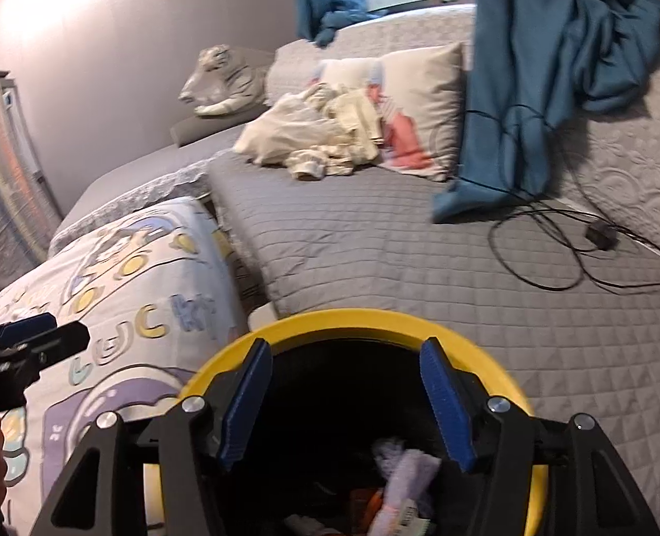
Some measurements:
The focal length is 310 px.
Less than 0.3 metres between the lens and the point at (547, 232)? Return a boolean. false
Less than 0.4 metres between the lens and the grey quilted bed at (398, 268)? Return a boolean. false
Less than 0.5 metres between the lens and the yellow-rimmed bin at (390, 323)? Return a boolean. true
